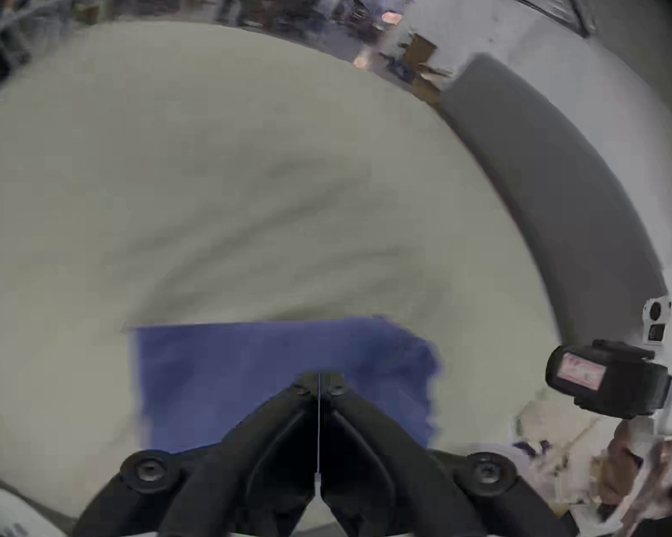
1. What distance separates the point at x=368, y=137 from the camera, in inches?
Roughly 20.9 in.
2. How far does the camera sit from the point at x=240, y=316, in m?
0.223 m, roughly.
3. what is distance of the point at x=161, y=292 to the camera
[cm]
Looks like 19.5 cm.
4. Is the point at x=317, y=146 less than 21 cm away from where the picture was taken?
No
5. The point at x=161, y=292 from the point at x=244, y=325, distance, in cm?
Roughly 9.1 cm.
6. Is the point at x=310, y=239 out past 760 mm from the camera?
No
